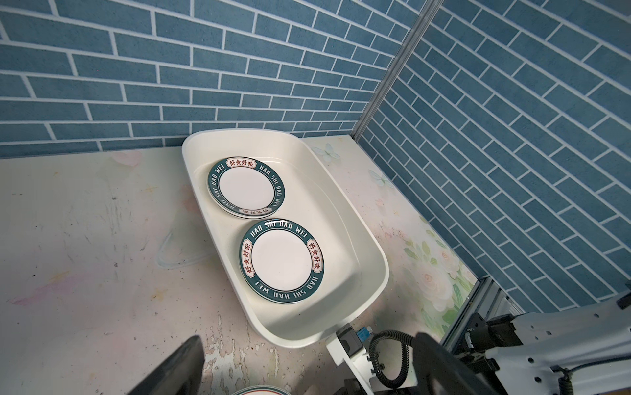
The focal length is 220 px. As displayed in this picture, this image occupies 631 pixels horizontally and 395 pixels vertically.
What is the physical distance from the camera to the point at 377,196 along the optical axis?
78.0 cm

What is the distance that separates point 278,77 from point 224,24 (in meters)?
0.177

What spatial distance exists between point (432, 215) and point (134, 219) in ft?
3.060

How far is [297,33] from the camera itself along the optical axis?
0.540m

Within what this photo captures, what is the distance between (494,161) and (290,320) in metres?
0.752

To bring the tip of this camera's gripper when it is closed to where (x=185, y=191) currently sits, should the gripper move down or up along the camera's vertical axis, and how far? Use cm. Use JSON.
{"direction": "up", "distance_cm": 10.2}

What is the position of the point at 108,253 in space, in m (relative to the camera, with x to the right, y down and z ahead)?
(-0.331, 0.057, 0.369)

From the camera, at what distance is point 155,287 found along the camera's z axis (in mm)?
368

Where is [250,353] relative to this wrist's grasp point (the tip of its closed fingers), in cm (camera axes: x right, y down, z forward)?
(-9.2, 16.2, 27.4)

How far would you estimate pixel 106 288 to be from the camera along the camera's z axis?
0.341m

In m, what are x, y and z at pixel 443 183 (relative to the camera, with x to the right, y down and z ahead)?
(0.502, -0.112, 0.809)

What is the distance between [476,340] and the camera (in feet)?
1.733

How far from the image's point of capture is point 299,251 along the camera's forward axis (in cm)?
49.8

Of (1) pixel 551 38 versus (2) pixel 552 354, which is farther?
(1) pixel 551 38

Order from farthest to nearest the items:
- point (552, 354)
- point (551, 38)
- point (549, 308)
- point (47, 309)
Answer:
1. point (549, 308)
2. point (551, 38)
3. point (47, 309)
4. point (552, 354)

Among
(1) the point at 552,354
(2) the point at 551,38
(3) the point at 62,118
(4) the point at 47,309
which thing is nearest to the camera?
(1) the point at 552,354

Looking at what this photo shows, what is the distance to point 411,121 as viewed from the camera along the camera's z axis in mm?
844

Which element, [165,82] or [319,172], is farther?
[319,172]

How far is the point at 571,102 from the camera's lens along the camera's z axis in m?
0.551

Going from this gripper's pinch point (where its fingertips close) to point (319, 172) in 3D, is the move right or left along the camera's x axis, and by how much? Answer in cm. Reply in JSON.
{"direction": "right", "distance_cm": 3.4}

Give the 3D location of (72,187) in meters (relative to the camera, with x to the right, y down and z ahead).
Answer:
(-0.432, -0.051, 0.408)

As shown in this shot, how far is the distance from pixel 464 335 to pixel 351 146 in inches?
27.32

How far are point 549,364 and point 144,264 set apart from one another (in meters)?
0.583

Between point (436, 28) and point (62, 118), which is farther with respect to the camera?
point (436, 28)

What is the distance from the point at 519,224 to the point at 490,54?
1.562ft

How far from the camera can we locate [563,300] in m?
0.642

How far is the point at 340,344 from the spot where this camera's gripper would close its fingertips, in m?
0.251
